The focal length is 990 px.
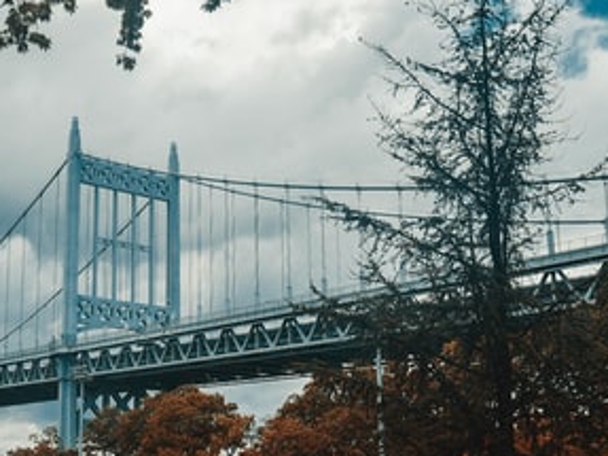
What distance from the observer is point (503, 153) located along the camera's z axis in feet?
53.4

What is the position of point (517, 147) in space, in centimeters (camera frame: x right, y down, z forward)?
(339, -126, 1627)

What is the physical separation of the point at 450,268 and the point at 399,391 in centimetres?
217

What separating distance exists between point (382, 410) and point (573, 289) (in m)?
3.50

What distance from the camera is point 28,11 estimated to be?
34.4 feet

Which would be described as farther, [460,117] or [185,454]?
[185,454]

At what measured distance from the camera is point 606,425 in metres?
14.9

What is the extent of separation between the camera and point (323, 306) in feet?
50.9

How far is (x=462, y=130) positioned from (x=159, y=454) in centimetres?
6210

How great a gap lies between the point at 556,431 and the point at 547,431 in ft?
0.48

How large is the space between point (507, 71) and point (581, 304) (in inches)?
156

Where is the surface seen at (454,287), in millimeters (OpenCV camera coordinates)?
(2344, 947, 15776)

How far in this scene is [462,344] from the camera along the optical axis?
15387 millimetres

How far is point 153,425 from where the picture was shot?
77435 millimetres

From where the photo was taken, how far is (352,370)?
1529cm

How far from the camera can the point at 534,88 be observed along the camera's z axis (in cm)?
1640

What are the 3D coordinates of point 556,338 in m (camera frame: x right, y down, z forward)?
(3.74, 1.66, 15.02)

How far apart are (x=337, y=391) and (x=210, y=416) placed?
65164 mm

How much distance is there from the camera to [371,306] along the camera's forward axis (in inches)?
605
